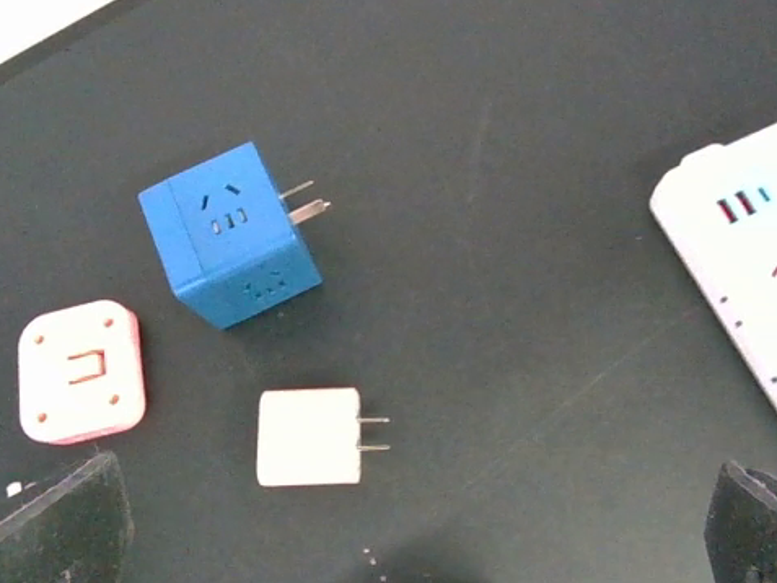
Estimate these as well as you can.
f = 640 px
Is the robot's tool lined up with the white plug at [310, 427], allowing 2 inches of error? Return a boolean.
False

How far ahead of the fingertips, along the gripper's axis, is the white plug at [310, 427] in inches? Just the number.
6.1

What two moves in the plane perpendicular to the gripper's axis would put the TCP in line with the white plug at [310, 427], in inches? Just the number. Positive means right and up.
[-1.9, -4.3]

